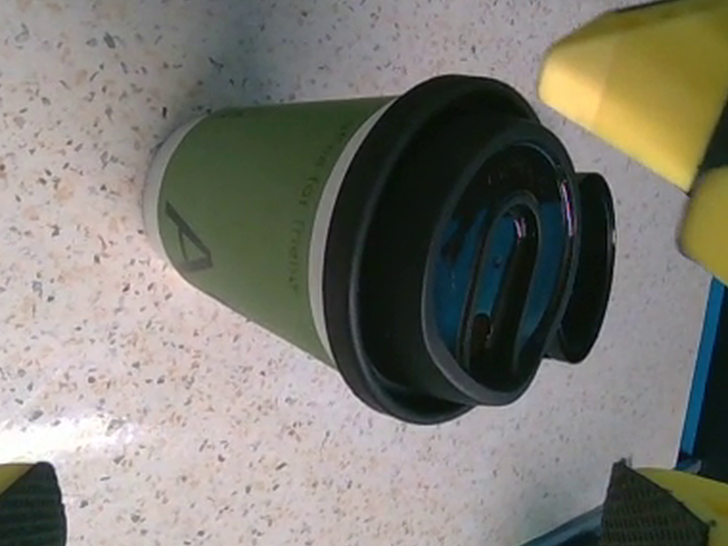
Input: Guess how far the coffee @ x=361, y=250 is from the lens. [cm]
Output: 15.9
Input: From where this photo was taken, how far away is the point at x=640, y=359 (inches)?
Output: 22.8
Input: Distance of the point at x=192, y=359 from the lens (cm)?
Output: 27.2
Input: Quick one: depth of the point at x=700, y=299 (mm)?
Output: 653
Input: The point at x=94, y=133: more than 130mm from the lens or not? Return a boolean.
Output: True
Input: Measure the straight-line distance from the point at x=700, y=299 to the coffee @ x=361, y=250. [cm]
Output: 57.1
